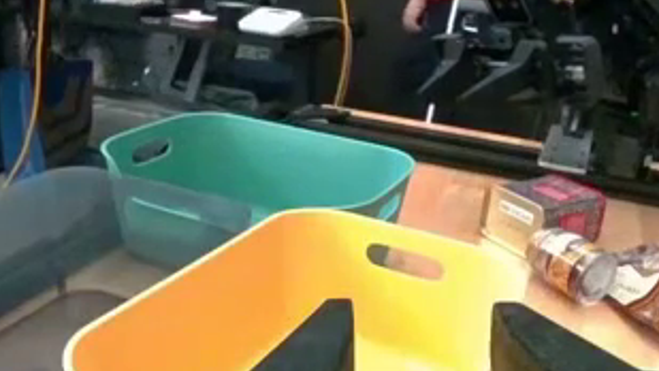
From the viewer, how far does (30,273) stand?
43.5cm

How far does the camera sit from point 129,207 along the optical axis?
18.80 inches

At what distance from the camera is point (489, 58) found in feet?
2.095

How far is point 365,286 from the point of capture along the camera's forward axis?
1.328 feet

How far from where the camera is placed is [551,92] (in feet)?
1.906

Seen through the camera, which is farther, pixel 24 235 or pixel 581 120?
pixel 581 120

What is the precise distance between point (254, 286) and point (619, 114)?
484 millimetres

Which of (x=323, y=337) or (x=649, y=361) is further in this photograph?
(x=649, y=361)

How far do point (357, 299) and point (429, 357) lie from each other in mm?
54

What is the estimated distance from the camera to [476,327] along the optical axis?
0.375 meters

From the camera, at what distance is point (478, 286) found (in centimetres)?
37.4

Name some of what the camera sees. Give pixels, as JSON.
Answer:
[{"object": "yellow tray", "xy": [293, 301]}]

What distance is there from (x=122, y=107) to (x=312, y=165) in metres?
3.229

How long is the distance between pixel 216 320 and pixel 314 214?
9.0 cm

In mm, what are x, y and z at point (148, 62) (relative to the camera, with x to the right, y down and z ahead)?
(-881, -595, 3412)

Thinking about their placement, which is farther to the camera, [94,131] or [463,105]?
[94,131]

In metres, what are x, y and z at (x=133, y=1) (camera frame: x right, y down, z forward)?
(-0.703, -0.660, 2.518)

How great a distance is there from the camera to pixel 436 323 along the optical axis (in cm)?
39.2
